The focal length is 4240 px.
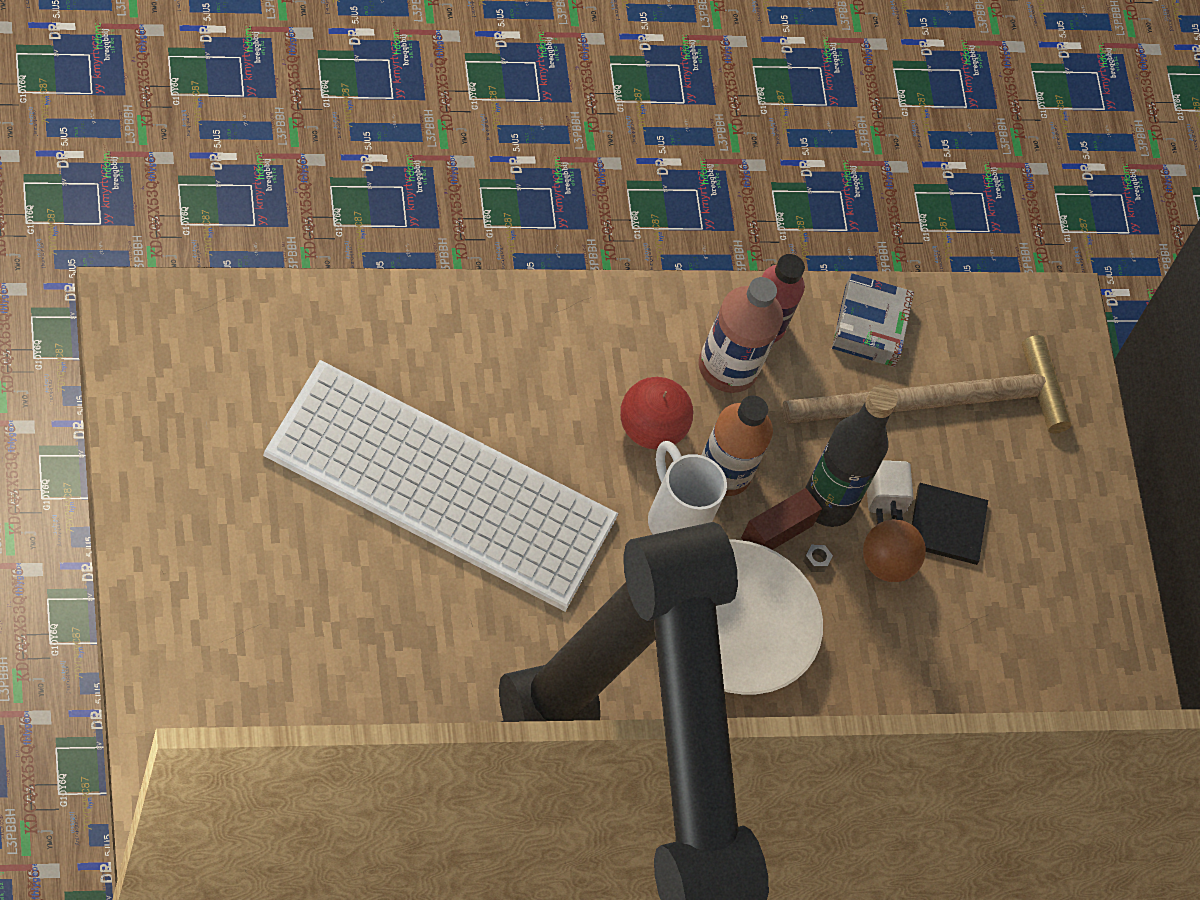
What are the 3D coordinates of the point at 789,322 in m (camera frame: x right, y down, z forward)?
(0.207, -0.139, 4.639)

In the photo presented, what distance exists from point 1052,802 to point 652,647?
514 millimetres

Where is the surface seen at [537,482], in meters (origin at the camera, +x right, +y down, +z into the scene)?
(-0.066, 0.034, 4.495)

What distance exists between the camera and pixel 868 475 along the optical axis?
4.47 metres

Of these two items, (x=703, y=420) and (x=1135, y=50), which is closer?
(x=703, y=420)

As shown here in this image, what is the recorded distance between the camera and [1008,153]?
5.66 metres

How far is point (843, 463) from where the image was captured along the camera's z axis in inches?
175.16

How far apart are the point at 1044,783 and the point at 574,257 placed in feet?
5.05

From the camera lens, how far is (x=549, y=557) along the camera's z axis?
4.45 meters

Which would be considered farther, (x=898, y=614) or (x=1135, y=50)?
(x=1135, y=50)

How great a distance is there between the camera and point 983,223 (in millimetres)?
5598

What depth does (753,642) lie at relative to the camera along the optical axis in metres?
4.47

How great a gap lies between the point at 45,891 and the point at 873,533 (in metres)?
1.09

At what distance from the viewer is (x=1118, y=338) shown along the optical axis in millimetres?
5552

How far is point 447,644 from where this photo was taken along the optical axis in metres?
4.40

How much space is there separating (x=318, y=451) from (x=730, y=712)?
1.680ft

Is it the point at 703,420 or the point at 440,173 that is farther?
the point at 440,173
